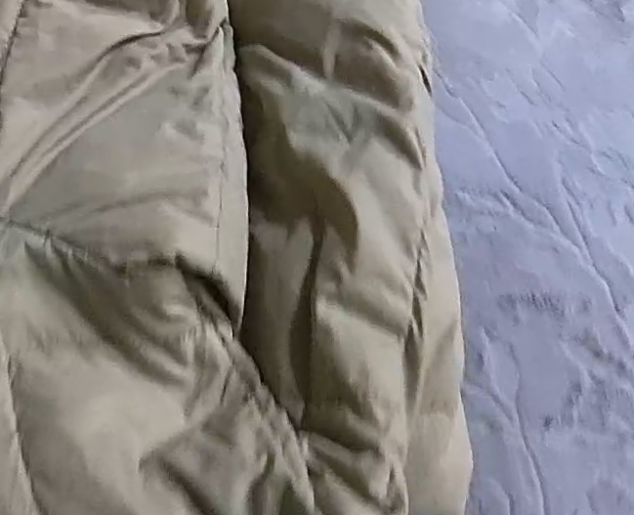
Of point column 259, row 47 and point column 43, row 183, the one in front from the camera's view is point column 43, row 183.
Of point column 256, row 407 and point column 494, row 452, the one in front from the camera's view is point column 256, row 407.
Of point column 492, row 494 and point column 590, row 53, the one in front from the camera's view is point column 492, row 494.
The distance between the lens and point column 272, row 22 is 20.5 cm.
The actual distance between point column 256, row 407 and point column 590, row 53 is close to 26.3 cm.
Going straight from point column 494, row 452 to point column 492, row 494 covers 1.5 cm.
Measured in 3D, the distance from point column 272, row 22 to point column 43, row 183 is 9.7 cm.
